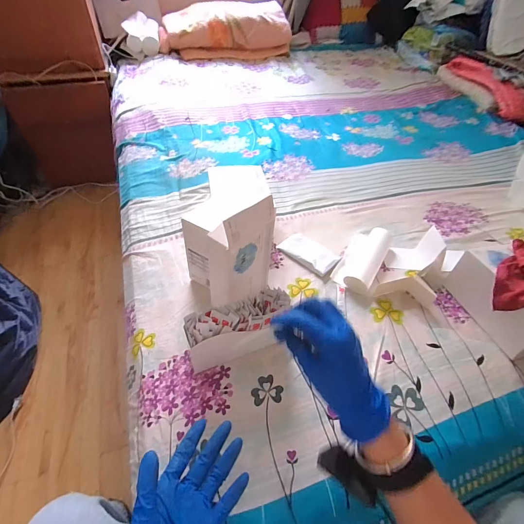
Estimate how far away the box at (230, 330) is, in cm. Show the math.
Edge pixels: (186, 338), (290, 301)
Physical span ~ 17.4 cm
Span in the image = sqrt((290 - 186)**2 + (338 - 301)**2) = 110 px
Focal length ~ 320 px
Distance from the camera = focal length * physical span / span in the image = 320 * 17.4 / 110 = 50.6 cm
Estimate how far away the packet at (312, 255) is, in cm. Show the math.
Edge pixels: (285, 238), (332, 269)
Physical span ~ 12.6 cm
Span in the image = sqrt((332 - 285)**2 + (269 - 238)**2) = 56 px
Distance from the camera = focal length * physical span / span in the image = 320 * 12.6 / 56 = 72.0 cm
